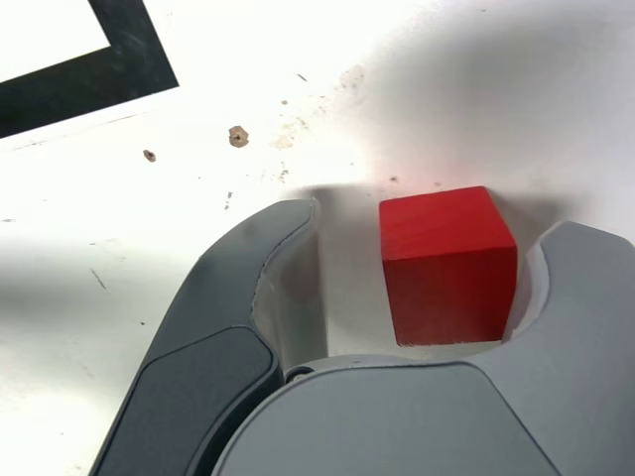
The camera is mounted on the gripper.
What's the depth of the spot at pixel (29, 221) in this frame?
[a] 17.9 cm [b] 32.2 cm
a
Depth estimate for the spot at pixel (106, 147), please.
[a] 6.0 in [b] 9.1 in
a
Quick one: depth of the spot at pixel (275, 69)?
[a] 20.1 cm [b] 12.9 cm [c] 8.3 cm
b
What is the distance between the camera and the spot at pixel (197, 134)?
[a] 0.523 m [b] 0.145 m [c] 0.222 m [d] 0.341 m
b
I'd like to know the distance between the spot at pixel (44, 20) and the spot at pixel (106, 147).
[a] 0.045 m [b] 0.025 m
a
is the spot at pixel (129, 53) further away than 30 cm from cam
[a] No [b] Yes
a
